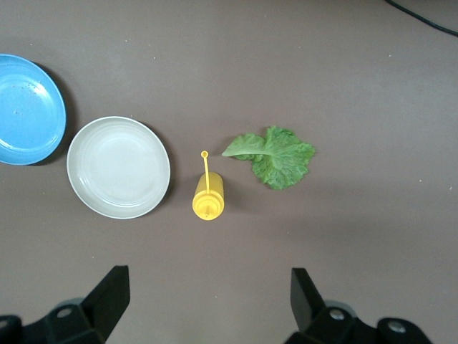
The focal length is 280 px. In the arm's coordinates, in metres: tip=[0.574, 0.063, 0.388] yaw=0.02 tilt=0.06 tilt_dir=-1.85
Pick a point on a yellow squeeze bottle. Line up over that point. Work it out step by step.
Yellow squeeze bottle: at (209, 196)
Spot straight below the gripper: (226, 169)
Error right in the picture ≈ -0.022 m
Error up in the picture ≈ -0.016 m
Picture right, in the arm's axes = (cos(yaw), sin(yaw)) = (cos(0.02), sin(0.02)) = (1.000, 0.020)
Picture up, in the arm's axes = (-sin(yaw), cos(yaw)) = (-0.020, 1.000)
Move = error right × picture right + error up × picture up = -0.022 × (1.000, 0.020) + (-0.016) × (-0.020, 1.000) = (-0.022, -0.016) m
Target = tip + move = (0.574, 0.063) + (-0.022, -0.016) = (0.552, 0.047) m
Distance to move = √((-0.022)² + (-0.016)²) = 0.027 m
Lined up before moving (within 0.02 m)? 0.027 ≥ 0.02, so no
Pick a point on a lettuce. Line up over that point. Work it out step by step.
Lettuce: at (279, 155)
Spot straight below the gripper: (226, 169)
Error right in the picture ≈ 0.101 m
Error up in the picture ≈ 0.029 m
Picture right, in the arm's axes = (cos(yaw), sin(yaw)) = (cos(0.02), sin(0.02)) = (1.000, 0.020)
Picture up, in the arm's axes = (-sin(yaw), cos(yaw)) = (-0.020, 1.000)
Move = error right × picture right + error up × picture up = 0.101 × (1.000, 0.020) + 0.029 × (-0.020, 1.000) = (0.100, 0.031) m
Target = tip + move = (0.574, 0.063) + (0.100, 0.031) = (0.674, 0.094) m
Distance to move = √(0.100² + 0.031²) = 0.105 m
Lined up before moving (within 0.02 m)? 0.105 ≥ 0.02, so no
